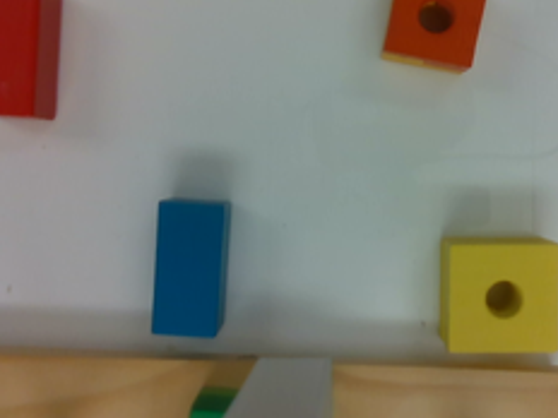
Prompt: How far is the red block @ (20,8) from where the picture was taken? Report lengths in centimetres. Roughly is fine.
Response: 32 centimetres

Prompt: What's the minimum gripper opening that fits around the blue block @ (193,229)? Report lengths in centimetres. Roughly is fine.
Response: 3 centimetres

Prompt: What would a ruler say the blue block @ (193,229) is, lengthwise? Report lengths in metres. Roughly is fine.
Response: 0.06 metres

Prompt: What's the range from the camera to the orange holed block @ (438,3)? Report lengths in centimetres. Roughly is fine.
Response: 33 centimetres

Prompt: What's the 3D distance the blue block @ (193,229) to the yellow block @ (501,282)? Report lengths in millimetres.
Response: 144 millimetres

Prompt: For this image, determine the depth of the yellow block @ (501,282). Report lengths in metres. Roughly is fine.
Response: 0.35 metres

